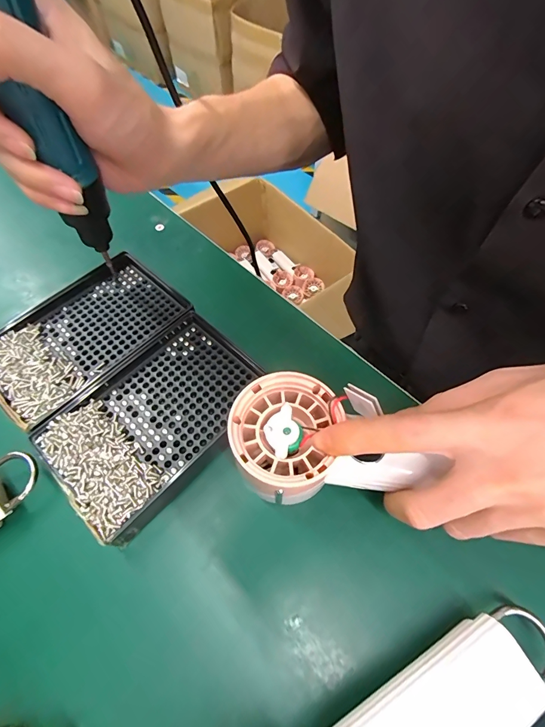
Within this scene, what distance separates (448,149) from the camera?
204mm

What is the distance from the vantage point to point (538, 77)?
0.154 metres

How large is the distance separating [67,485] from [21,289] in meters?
0.199

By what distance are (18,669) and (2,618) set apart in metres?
0.027

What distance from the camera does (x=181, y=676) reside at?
18.6 cm

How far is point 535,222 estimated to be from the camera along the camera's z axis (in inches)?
7.37

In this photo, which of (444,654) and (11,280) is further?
(11,280)

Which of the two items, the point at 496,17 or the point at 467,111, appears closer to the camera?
the point at 496,17

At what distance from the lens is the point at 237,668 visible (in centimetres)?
18.6

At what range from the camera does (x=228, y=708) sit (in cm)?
17.7

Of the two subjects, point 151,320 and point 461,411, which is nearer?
point 461,411

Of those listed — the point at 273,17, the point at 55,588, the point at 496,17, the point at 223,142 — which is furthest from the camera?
the point at 273,17

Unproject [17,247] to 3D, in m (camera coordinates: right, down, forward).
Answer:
(-0.237, -0.107, 0.333)

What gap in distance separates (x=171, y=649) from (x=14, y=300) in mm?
290

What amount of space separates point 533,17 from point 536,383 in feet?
0.501

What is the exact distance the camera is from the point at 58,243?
1.103 feet

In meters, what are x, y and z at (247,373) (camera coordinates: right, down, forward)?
(-0.018, 0.007, 0.255)

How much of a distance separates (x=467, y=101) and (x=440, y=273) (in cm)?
10.1

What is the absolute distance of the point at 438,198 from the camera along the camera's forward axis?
0.225m

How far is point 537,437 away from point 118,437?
225 mm

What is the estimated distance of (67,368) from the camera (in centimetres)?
25.3

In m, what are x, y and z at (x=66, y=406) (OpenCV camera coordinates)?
(-0.132, 0.028, 0.231)

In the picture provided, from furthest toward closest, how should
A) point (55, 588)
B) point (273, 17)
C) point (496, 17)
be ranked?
1. point (273, 17)
2. point (55, 588)
3. point (496, 17)
